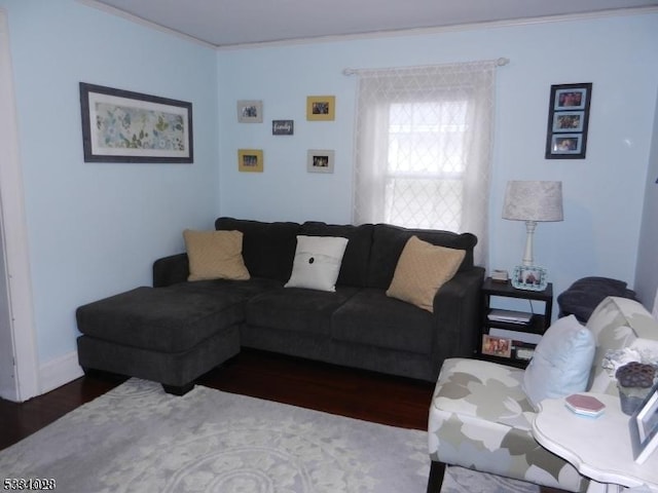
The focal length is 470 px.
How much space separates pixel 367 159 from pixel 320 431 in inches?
86.3

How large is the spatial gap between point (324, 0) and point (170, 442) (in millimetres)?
2698

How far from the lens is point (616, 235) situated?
325 cm

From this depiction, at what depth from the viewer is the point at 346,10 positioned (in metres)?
3.14

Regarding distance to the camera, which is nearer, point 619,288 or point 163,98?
point 619,288

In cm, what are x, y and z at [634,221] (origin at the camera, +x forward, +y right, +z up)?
(320, 208, 17)

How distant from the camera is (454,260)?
304 centimetres

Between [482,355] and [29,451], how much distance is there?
2717 millimetres

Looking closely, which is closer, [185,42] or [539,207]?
[539,207]

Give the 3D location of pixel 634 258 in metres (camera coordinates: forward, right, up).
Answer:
(3.22, 2.10, -0.08)

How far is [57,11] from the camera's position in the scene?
276cm

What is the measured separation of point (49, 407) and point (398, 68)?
10.7 ft

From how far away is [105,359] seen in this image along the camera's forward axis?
9.59 ft

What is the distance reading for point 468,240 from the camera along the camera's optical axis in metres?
3.33

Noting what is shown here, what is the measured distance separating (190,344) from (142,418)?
0.46 metres

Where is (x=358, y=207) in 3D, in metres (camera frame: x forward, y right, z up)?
(3.90, 0.24, 0.32)

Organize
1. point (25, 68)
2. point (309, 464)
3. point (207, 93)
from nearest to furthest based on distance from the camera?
1. point (309, 464)
2. point (25, 68)
3. point (207, 93)

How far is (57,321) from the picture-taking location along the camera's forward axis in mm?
2893

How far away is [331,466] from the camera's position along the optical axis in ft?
7.12

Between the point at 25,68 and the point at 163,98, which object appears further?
the point at 163,98

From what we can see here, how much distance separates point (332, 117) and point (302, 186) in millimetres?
641

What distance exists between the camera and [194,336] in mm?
2775

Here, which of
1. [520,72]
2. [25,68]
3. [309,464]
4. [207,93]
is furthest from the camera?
[207,93]
